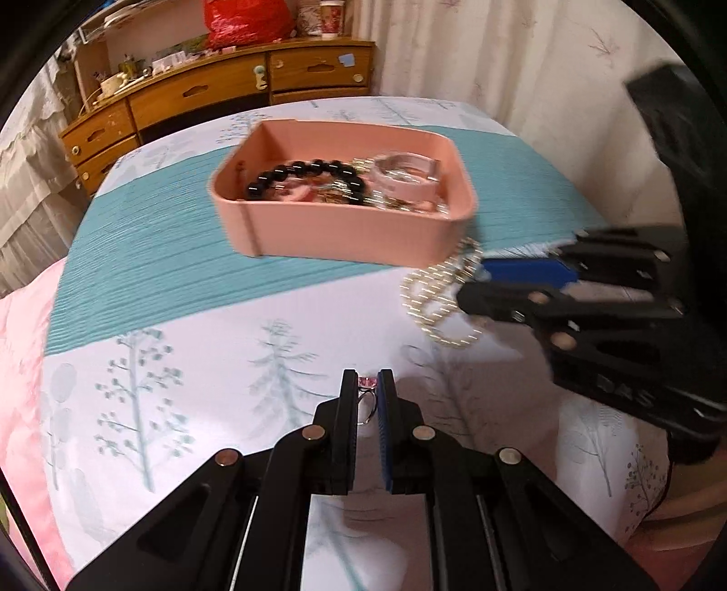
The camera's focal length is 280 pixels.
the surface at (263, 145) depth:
21.9 cm
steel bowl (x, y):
no steel bowl visible
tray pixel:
(336, 232)
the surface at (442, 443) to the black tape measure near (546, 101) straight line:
not in the image
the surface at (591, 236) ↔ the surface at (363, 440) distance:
16.3 cm
